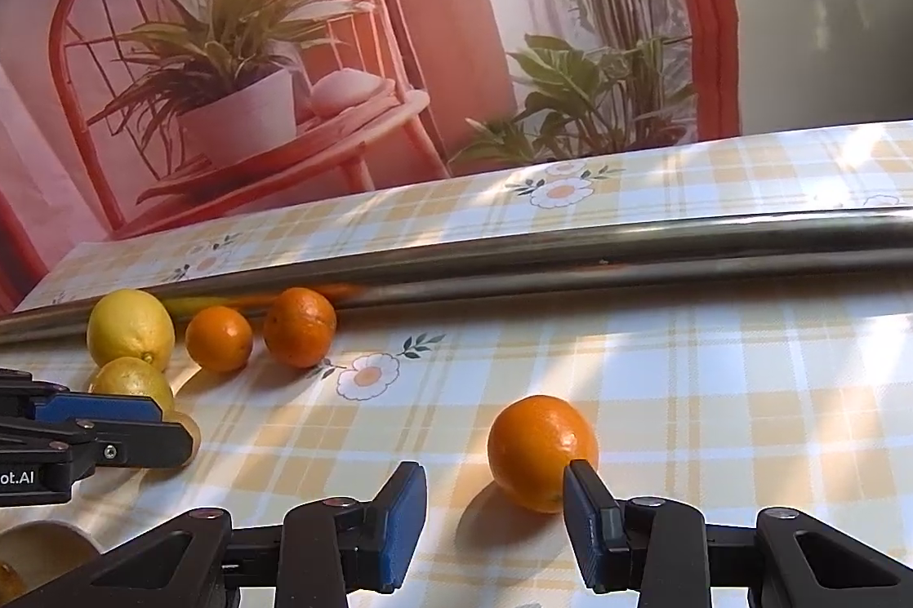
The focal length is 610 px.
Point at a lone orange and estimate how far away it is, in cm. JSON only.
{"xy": [543, 453], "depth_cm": 18.2}
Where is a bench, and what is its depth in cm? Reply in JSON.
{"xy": [808, 414], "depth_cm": 19.5}
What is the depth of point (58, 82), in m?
0.515
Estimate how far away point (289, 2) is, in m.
0.579
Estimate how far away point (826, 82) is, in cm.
110.7
